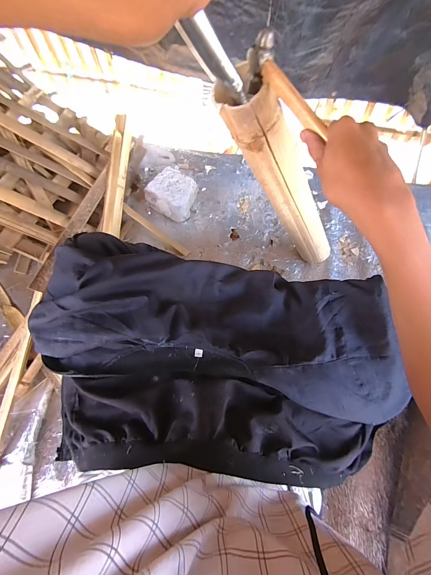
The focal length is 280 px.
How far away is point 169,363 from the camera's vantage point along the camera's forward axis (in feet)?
1.520

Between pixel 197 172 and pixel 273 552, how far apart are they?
93.4cm

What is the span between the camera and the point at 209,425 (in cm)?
38.5

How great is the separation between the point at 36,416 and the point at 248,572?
1.717 ft

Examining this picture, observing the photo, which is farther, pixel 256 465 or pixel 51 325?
pixel 51 325

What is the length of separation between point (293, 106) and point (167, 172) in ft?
1.756

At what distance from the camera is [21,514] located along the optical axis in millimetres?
160

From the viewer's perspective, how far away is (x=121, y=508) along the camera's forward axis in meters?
0.223

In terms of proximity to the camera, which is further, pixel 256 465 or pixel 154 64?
pixel 154 64

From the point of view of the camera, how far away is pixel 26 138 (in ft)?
2.417

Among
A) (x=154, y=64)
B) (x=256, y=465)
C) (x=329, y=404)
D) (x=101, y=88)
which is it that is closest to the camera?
(x=256, y=465)

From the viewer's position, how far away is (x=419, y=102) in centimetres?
106.5

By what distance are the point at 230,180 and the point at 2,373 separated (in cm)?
80.4

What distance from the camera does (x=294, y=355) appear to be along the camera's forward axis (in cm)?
46.9

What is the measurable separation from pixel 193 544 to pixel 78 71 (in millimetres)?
2012

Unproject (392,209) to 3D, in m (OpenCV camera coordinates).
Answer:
(0.167, -0.074, 0.262)

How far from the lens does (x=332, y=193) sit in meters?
0.298

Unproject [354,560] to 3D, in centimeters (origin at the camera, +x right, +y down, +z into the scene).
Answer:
(13.2, 26.0, 26.3)

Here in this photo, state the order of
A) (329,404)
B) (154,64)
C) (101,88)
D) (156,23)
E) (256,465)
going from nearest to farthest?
(156,23), (256,465), (329,404), (154,64), (101,88)

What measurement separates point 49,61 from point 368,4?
1573 mm

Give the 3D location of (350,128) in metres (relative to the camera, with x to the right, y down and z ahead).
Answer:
(0.145, -0.170, 0.297)

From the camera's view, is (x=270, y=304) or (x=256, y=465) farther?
(x=270, y=304)

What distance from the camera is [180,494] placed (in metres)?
0.256
